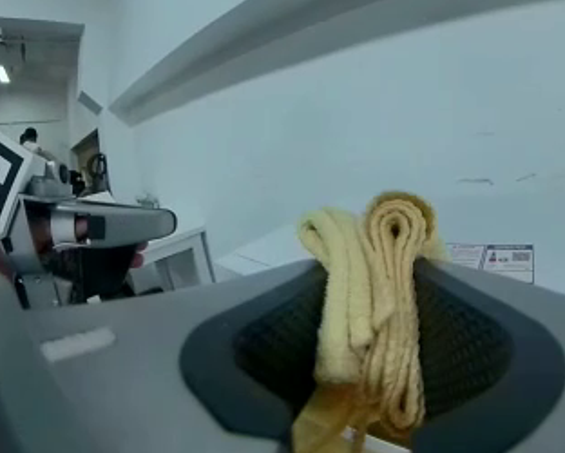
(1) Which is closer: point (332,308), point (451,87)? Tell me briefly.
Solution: Of point (332,308) and point (451,87), the camera is closer to point (332,308).
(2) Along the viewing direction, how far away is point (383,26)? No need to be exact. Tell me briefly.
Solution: From the lens, point (383,26) is about 473 mm away.
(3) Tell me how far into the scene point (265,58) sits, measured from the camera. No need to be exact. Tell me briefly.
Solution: The distance from the camera to point (265,58) is 789 mm.
